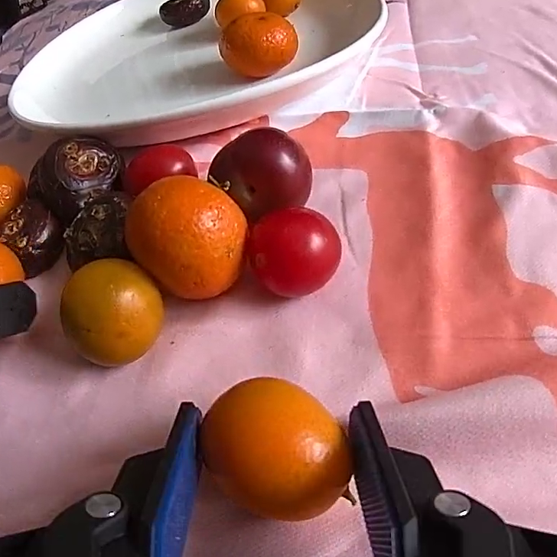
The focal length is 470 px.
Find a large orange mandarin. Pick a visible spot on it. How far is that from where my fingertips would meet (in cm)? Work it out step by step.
Where the fingertips would meet: at (284, 427), depth ≈ 12.9 cm
Large orange mandarin: at (275, 452), depth ≈ 10.1 cm
Forward = object depth - fingertip depth = 10.1 - 12.9 = -2.8 cm
Right of the fingertips ≈ -0.2 cm
Down from the fingertips ≈ -0.2 cm
Straight-line distance = sqrt(forward^2 + right^2 + down^2) = sqrt((-2.8)^2 + (-0.2)^2 + (-0.2)^2) = 2.8 cm
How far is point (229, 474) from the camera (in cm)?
10.4
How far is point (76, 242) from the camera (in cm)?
17.6
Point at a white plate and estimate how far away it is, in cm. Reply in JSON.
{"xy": [126, 79], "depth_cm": 29.0}
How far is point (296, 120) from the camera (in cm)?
23.3
